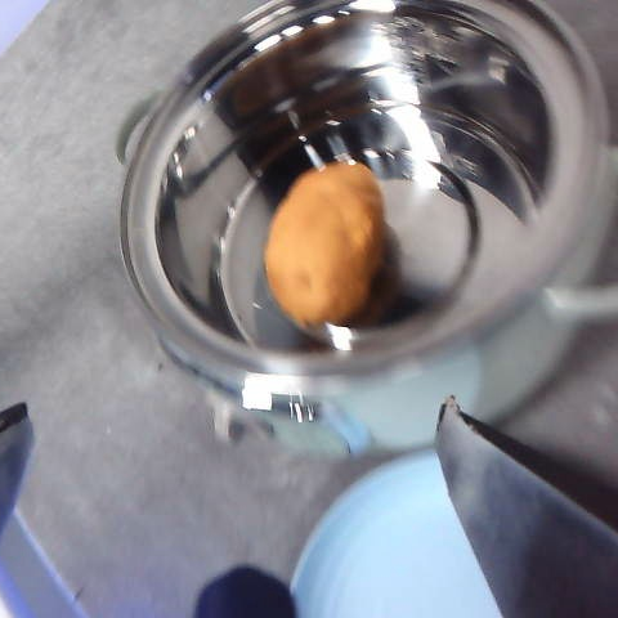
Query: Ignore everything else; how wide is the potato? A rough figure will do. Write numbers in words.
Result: seven centimetres
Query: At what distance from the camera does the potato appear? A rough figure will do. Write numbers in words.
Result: thirty centimetres
